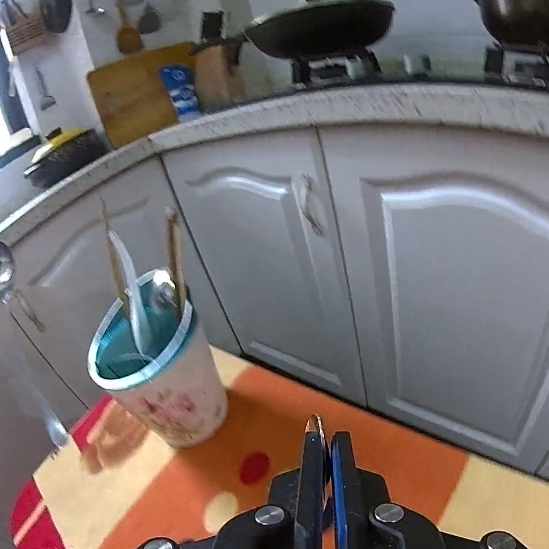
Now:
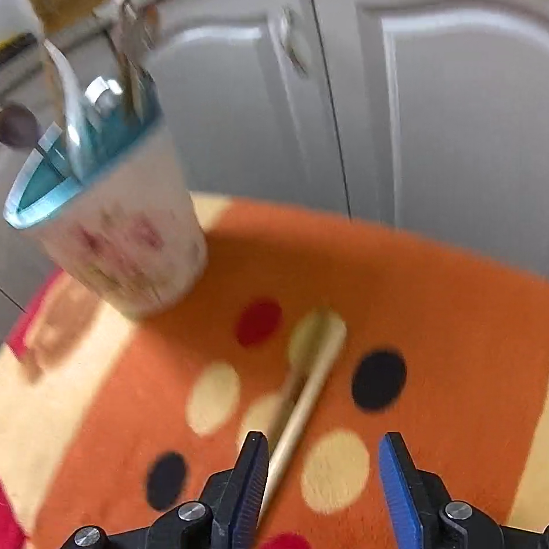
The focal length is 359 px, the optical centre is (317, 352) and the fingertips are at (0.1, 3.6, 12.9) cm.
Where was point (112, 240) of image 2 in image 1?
[164, 407]
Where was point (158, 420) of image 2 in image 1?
[184, 519]
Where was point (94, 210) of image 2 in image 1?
[154, 391]
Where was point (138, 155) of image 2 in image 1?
[182, 357]
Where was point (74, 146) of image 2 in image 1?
[135, 322]
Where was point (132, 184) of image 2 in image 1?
[178, 376]
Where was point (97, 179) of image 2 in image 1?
[155, 374]
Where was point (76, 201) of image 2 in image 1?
[142, 385]
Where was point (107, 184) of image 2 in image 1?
[162, 376]
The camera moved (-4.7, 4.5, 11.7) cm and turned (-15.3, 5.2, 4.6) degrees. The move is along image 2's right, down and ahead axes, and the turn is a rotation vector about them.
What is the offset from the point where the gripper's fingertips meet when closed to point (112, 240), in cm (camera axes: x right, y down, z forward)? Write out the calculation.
Same point in image 1: (164, 407)
Lens distortion: too large to triangulate
Depth by eye ~ 16.9 cm
Right of the camera ~ -11.4 cm
Down from the camera ~ -6.2 cm
Offset = (right, down, depth) - fingertips = (-11.4, -6.2, 16.9) - (0.1, 3.6, 12.9) = (-11.5, -9.8, 4.0) cm
Between the fingers? no
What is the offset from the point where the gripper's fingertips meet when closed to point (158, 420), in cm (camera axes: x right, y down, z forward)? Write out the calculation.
Same point in image 1: (184, 519)
Lens distortion: too large to triangulate
Depth by eye ~ 19.6 cm
Right of the camera ~ -9.4 cm
Down from the camera ~ 4.1 cm
Offset = (right, down, depth) - fingertips = (-9.4, 4.1, 19.6) - (0.1, 3.6, 12.9) = (-9.5, 0.5, 6.7) cm
Between the fingers? no
